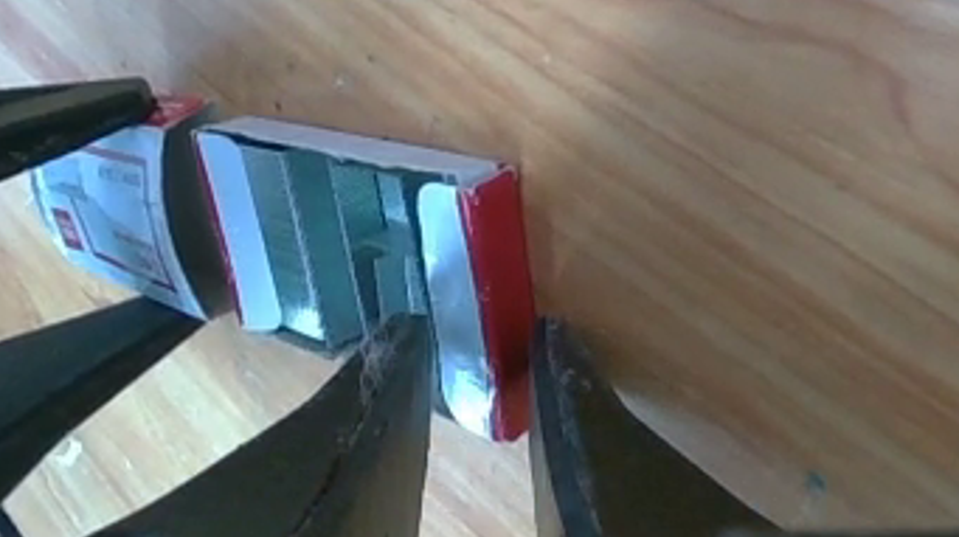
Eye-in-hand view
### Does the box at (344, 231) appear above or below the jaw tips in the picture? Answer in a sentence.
In the picture, the box at (344, 231) is above the jaw tips.

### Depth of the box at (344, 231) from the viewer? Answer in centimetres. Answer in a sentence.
The z-distance from the camera to the box at (344, 231) is 16.3 centimeters.

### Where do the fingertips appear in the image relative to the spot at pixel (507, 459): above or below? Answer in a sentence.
The fingertips appear above the spot at pixel (507, 459) in the image.

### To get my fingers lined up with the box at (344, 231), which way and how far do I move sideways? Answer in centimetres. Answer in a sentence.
The lateral shift required before the jaws line up with the box at (344, 231) is 2.1 centimeters to the left.

